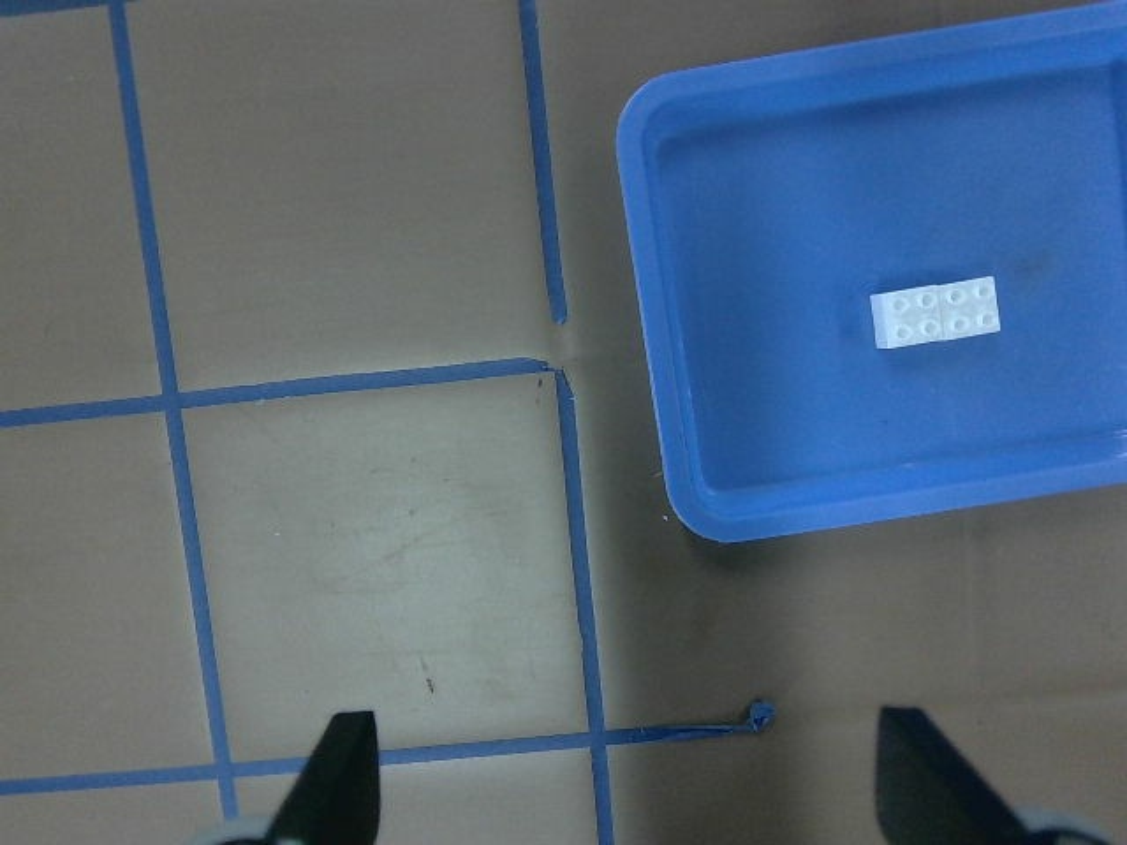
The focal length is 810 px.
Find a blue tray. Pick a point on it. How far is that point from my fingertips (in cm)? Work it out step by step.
Where the fingertips would meet: at (631, 717), depth: about 16.0 cm
Blue tray: at (816, 180), depth: about 48.4 cm
Ahead = object depth - fingertip depth = 48.4 - 16.0 = 32.4 cm
Right of the fingertips: about 13.4 cm
Down from the fingertips: about -20.2 cm
Straight-line distance = sqrt(ahead^2 + right^2 + down^2) = sqrt(32.4^2 + 13.4^2 + (-20.2)^2) = 40.5 cm
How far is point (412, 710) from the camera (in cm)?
52.2
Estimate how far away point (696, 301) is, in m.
0.492
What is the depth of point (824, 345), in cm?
49.4
